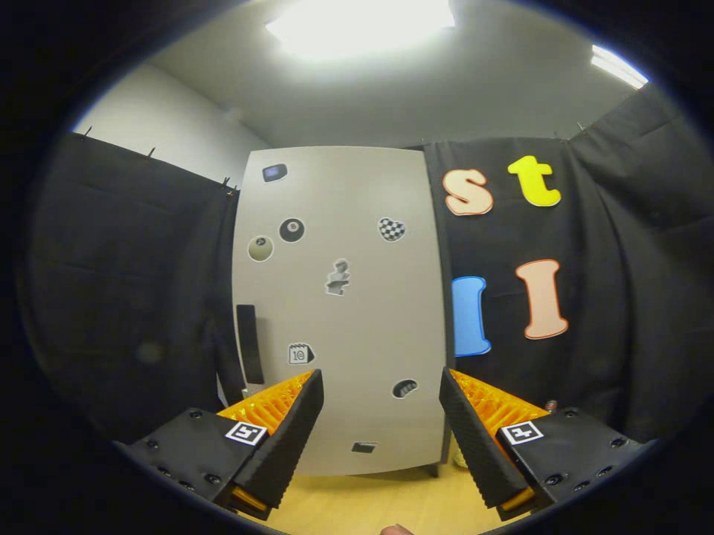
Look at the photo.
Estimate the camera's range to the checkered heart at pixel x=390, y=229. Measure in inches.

Close to 16.8 in.

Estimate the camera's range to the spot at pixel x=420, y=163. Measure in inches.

Close to 18.3 in.

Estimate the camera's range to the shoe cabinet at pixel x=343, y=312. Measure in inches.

Close to 15.4 in.

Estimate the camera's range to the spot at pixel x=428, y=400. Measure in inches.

Close to 14.6 in.

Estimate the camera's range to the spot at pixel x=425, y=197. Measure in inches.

Close to 17.6 in.

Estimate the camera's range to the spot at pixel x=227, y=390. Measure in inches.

Close to 32.8 in.

